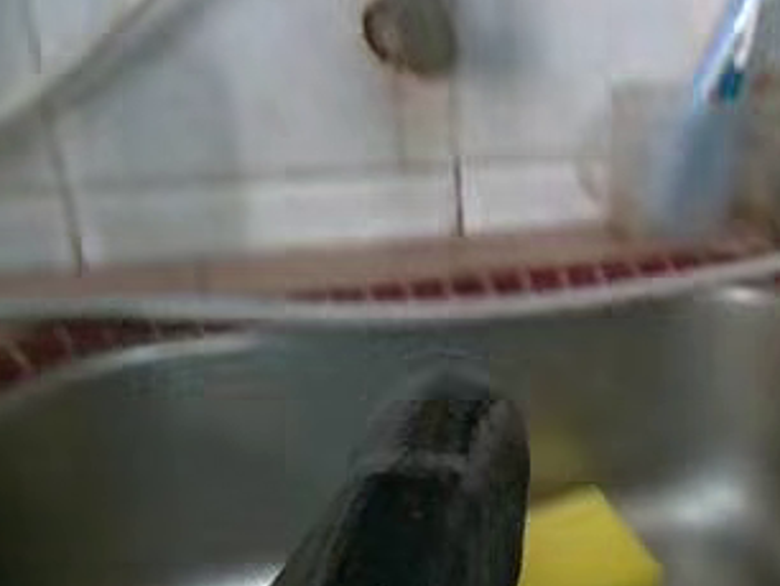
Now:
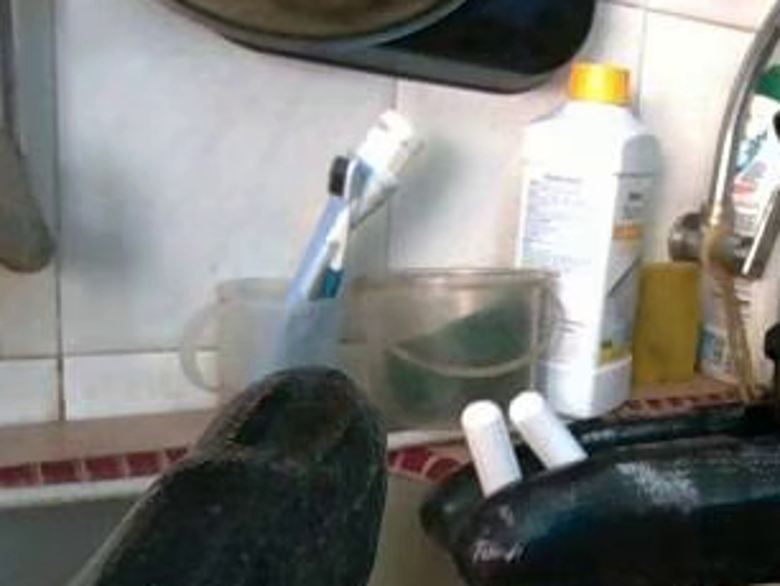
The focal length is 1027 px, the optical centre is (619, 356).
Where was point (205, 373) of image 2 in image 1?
[598, 185]
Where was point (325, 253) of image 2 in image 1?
[729, 46]
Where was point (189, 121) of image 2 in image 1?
out of view
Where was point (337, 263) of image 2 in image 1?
[742, 58]
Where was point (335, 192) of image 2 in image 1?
out of view
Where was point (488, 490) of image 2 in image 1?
moved
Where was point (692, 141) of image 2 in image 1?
out of view
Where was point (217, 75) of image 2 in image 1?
out of view
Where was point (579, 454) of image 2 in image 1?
moved
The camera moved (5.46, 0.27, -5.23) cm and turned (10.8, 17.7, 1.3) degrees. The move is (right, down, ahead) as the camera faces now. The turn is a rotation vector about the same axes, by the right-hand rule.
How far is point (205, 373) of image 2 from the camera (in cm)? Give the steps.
In image 1: (598, 185)
Lens distortion: small
Corrected for the turn = (598, 185) rotated by (-10.8, -17.7, -1.3) degrees = (268, 382)
Disparity in x = 268 - 205 = 63 px
Pixels from centre = 268 - 619 = -351 px
Depth = (focal length * move right - pixels from centre * move ahead) / disparity = (1027 * 5.46 - (-351) * (-5.23)) / 63 = (5607.42 - 1835.73) / 63 = 3771.69 / 63 = 59.9 cm
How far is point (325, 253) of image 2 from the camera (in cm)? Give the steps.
In image 1: (729, 46)
Lens distortion: small
Corrected for the turn = (729, 46) rotated by (-10.8, -17.7, -1.3) degrees = (405, 248)
Disparity in x = 405 - 325 = 80 px
Pixels from centre = 405 - 619 = -214 px
Depth = (focal length * move right - pixels from centre * move ahead) / disparity = (1027 * 5.46 - (-214) * (-5.23)) / 80 = (5607.42 - 1119.22) / 80 = 4488.2 / 80 = 56.1 cm
